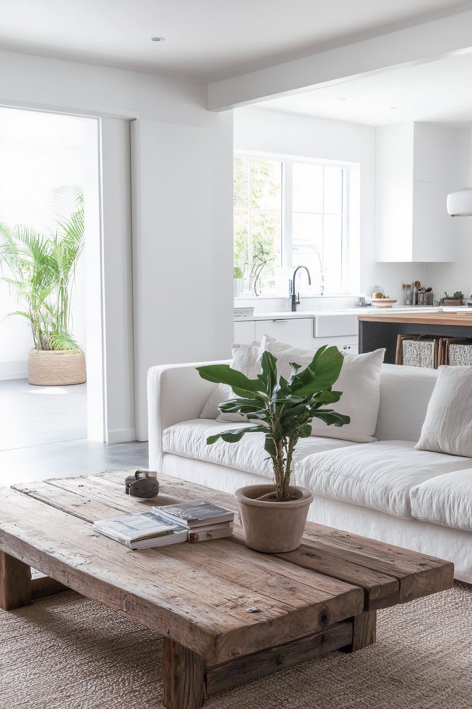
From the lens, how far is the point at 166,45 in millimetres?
4895

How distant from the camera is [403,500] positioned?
273 cm

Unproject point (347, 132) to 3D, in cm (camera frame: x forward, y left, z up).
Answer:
(793, -117, 233)

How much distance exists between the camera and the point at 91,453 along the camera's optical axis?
207 inches

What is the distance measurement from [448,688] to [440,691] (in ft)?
0.09

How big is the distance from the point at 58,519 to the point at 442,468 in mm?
1448

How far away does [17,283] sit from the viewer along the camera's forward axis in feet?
28.6

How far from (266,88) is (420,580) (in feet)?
14.0

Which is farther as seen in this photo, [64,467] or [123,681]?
[64,467]

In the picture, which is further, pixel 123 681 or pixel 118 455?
pixel 118 455

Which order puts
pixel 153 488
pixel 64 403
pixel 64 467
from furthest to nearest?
pixel 64 403
pixel 64 467
pixel 153 488

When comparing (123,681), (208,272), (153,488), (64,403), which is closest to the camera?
(123,681)

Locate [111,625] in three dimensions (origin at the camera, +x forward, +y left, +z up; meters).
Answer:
(2.47, 0.41, -0.89)

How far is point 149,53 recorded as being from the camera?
5.07 meters

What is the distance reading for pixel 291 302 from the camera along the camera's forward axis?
24.8 ft

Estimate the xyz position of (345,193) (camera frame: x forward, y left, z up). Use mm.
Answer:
(8219, -1191, 1752)

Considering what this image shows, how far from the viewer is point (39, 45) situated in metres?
4.79

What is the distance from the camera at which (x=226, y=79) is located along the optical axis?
18.9 feet

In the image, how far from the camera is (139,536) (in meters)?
2.11

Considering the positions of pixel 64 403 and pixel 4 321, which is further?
pixel 4 321

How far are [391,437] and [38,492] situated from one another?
1.66 m

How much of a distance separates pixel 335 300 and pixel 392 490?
5.35m

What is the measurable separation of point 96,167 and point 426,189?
393 cm
